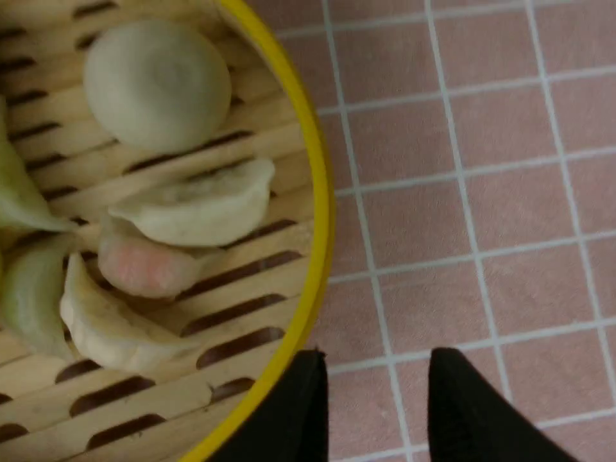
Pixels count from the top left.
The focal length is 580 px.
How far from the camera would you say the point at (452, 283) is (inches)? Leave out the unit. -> 10.8
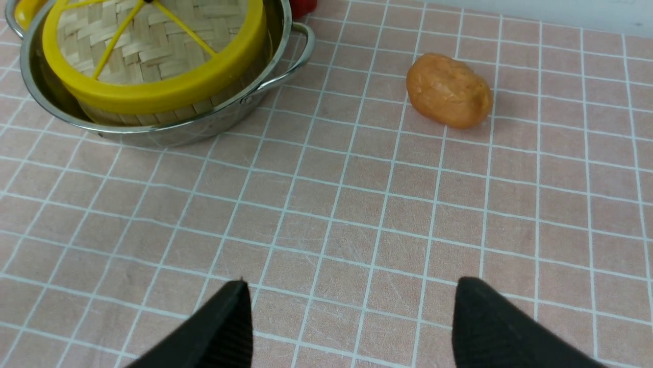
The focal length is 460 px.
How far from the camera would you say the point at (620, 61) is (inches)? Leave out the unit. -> 21.0
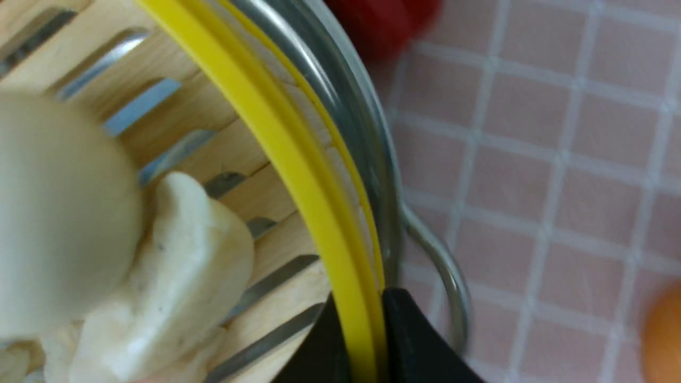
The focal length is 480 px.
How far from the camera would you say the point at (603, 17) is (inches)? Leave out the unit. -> 10.1
